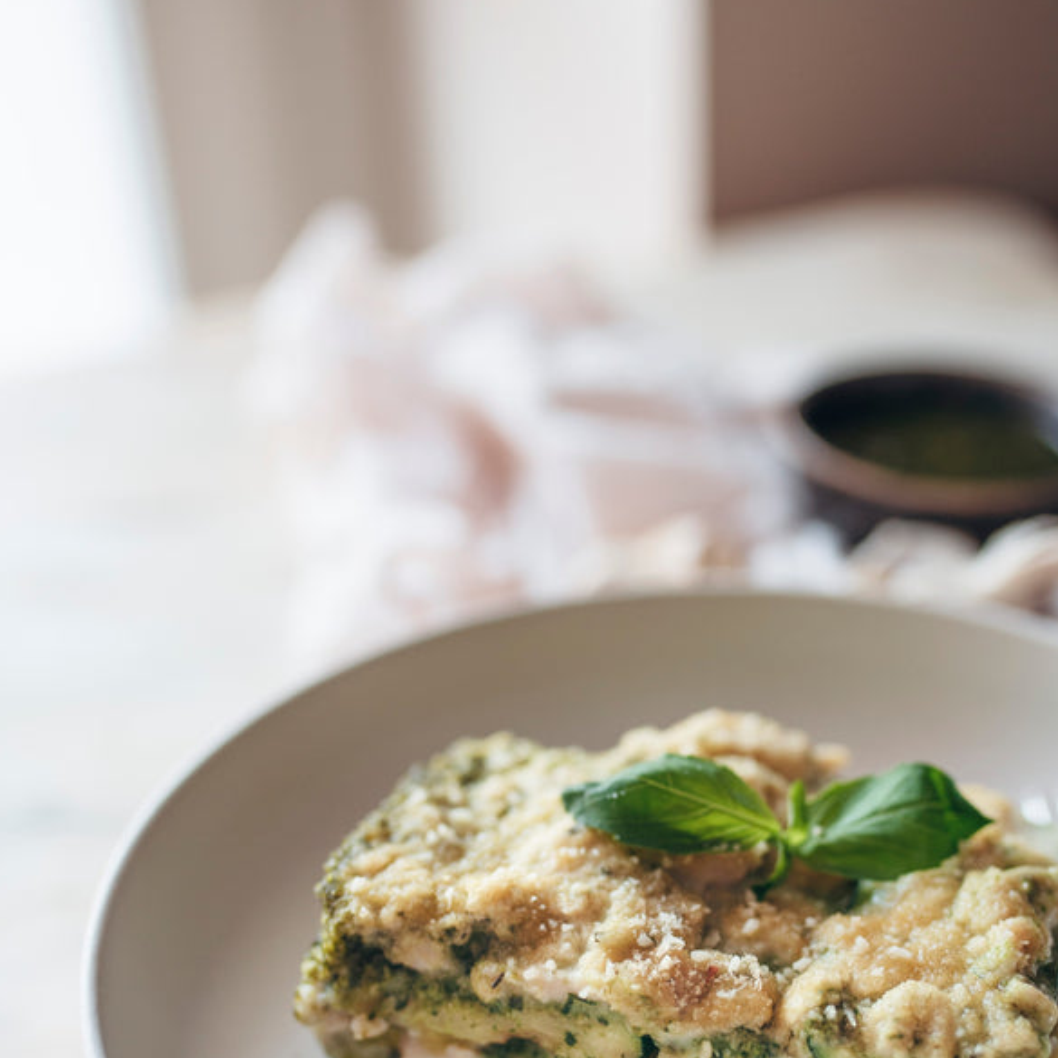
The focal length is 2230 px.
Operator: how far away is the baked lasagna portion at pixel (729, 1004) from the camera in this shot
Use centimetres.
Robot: The baked lasagna portion at pixel (729, 1004) has a depth from the camera of 34.2 cm.
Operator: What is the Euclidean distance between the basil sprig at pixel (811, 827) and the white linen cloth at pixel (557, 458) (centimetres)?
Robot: Measured point to point, the basil sprig at pixel (811, 827) and the white linen cloth at pixel (557, 458) are 19.2 cm apart.
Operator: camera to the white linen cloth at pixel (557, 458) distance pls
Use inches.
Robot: From the viewpoint of this photo, the white linen cloth at pixel (557, 458) is 21.0 in away.
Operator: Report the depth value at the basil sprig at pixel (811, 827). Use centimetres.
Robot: The depth of the basil sprig at pixel (811, 827) is 36.8 cm.
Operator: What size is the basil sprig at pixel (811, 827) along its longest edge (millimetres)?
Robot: Judging from the image, the basil sprig at pixel (811, 827) is about 68 mm long.
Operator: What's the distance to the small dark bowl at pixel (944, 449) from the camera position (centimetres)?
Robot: Along the camera's viewing axis, the small dark bowl at pixel (944, 449) is 53.6 cm out.
